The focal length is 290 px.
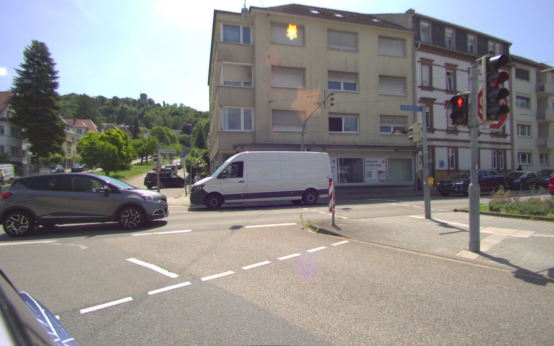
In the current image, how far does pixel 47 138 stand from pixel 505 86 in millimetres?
60536

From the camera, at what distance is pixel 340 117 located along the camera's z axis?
2108 centimetres

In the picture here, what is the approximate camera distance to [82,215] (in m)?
7.50

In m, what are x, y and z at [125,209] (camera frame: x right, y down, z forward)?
(-3.99, 0.99, 7.80)

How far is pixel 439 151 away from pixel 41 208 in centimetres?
2558

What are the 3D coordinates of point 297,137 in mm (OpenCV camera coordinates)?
(1745, -2291, 19987)

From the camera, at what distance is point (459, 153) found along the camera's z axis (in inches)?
972

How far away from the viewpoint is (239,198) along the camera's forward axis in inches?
493

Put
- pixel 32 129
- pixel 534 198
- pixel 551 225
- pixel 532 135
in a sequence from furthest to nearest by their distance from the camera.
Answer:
1. pixel 32 129
2. pixel 532 135
3. pixel 534 198
4. pixel 551 225

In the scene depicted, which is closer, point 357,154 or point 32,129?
point 357,154

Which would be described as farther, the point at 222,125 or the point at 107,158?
the point at 107,158

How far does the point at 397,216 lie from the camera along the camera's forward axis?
9236 mm

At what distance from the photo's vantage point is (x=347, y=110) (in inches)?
828

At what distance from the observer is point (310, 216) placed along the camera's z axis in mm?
9693

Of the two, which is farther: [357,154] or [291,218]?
[357,154]

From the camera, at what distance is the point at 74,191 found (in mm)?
7383

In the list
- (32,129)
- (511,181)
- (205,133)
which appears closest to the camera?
(511,181)

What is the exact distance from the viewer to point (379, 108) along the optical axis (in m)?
21.7

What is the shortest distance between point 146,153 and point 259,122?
6264 cm

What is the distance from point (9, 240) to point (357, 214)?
9657 mm

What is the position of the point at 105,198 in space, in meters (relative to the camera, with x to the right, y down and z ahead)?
(-4.43, 0.69, 7.63)

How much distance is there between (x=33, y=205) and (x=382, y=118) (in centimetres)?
2120

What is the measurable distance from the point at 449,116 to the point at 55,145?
5685cm
